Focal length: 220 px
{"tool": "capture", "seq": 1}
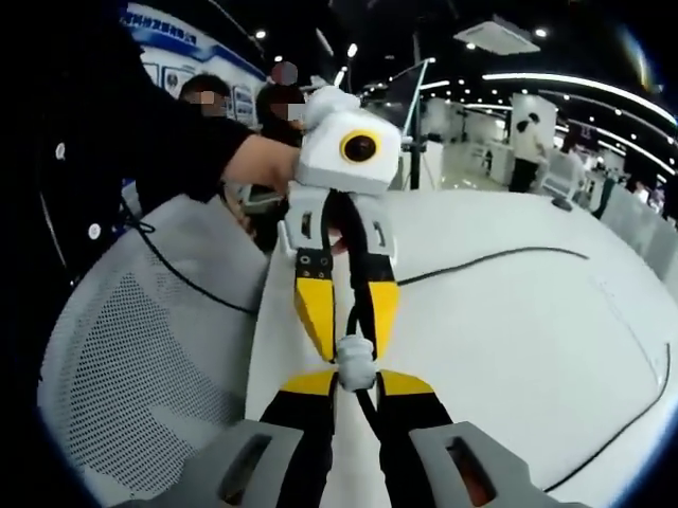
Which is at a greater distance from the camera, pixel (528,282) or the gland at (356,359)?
pixel (528,282)

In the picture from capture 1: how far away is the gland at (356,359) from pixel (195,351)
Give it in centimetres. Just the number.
17

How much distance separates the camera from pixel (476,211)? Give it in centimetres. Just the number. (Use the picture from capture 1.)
46

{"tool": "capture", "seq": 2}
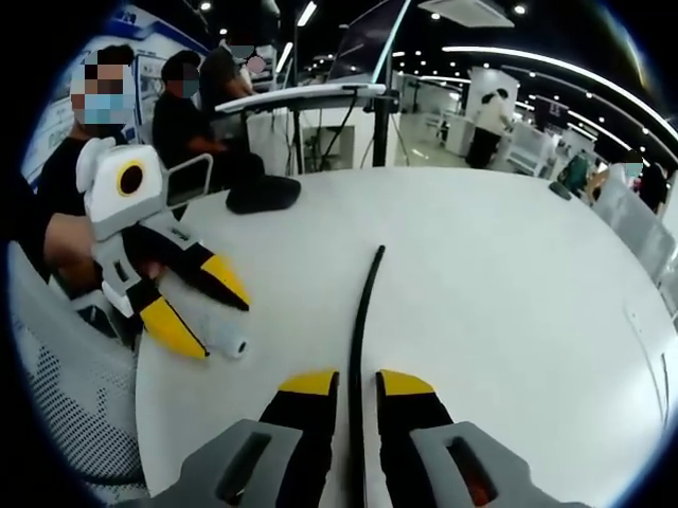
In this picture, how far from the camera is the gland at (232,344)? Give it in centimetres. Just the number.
13

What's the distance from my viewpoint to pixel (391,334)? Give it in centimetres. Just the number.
15

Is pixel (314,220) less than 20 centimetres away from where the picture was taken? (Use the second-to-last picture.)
yes

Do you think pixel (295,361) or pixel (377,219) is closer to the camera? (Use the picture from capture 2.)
pixel (295,361)

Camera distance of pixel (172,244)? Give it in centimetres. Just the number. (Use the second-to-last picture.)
19

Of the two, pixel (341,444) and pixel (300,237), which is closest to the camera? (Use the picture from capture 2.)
pixel (341,444)

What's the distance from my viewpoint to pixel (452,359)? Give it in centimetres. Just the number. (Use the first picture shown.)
19

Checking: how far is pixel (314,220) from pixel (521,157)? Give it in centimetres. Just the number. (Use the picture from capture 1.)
337

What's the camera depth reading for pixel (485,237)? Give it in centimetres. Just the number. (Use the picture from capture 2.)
24

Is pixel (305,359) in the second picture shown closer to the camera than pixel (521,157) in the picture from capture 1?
yes

